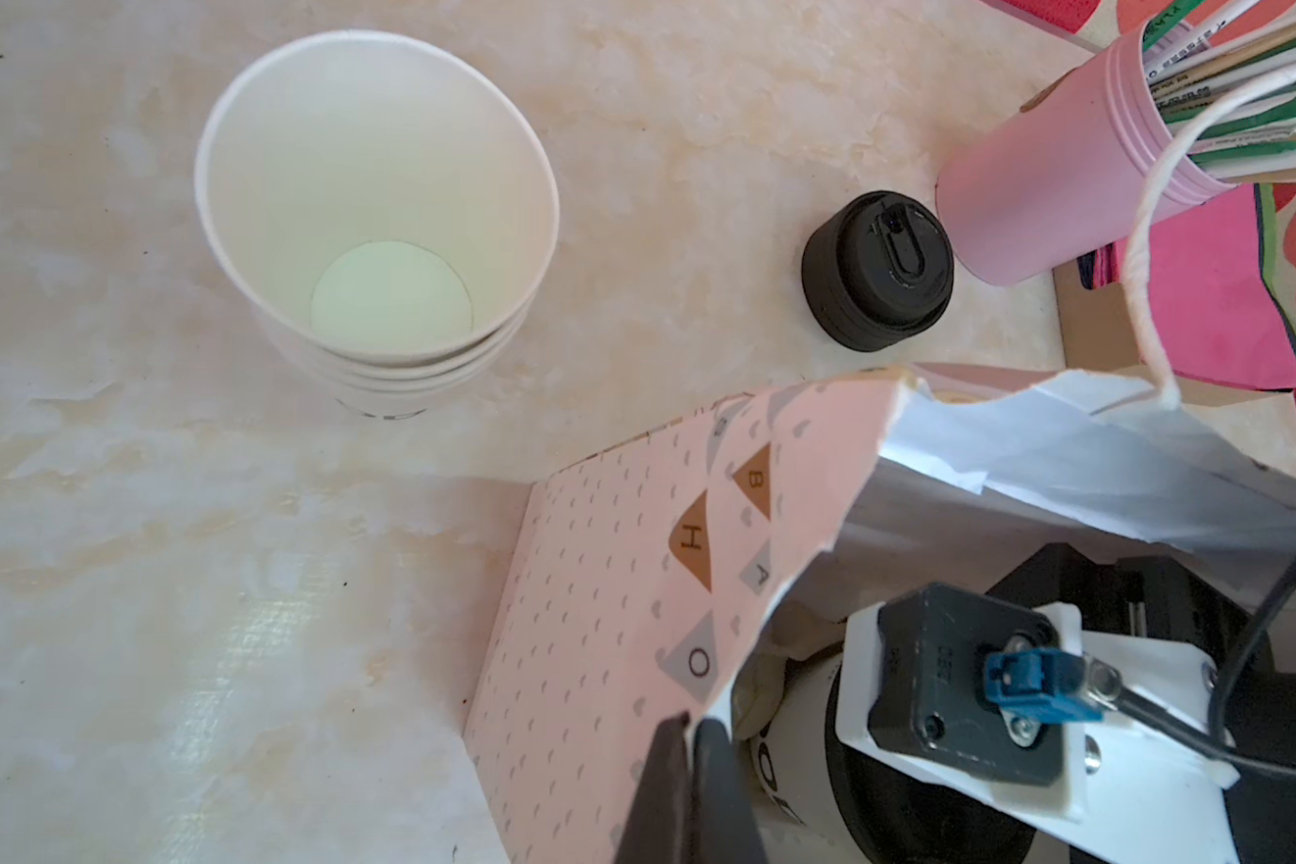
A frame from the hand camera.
The black lid has a width of 92 mm.
In camera coordinates, the black lid has a depth of 392 mm.
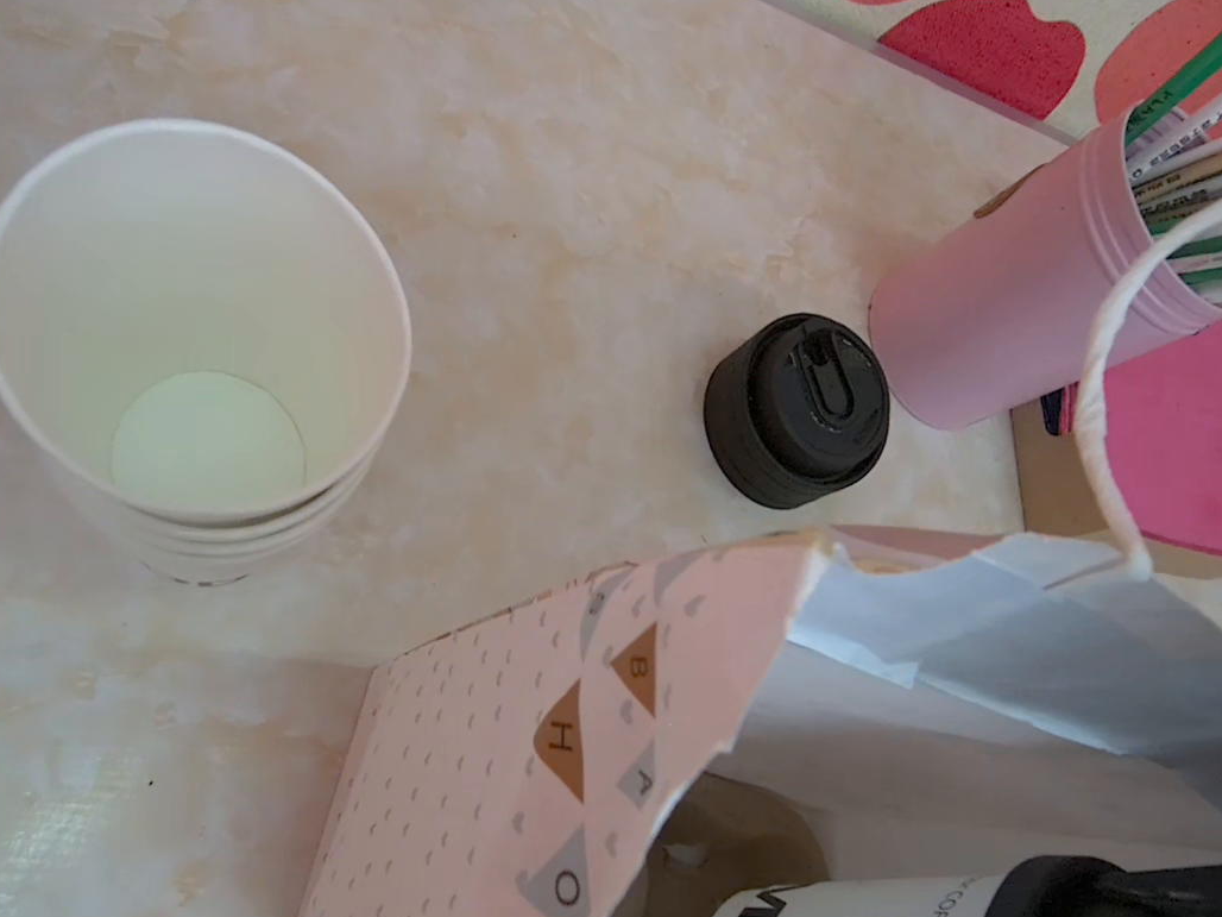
In camera coordinates, the black lid near (794, 397) has a depth of 392 mm.
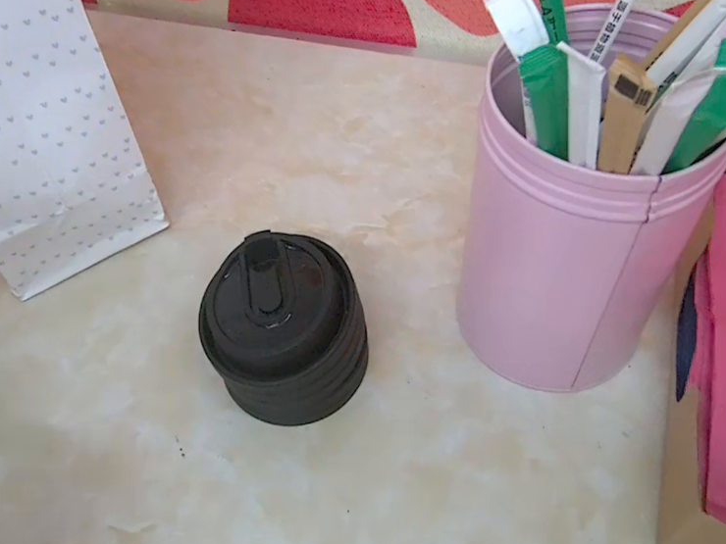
In camera coordinates, the pink tumbler has a depth of 282 mm.
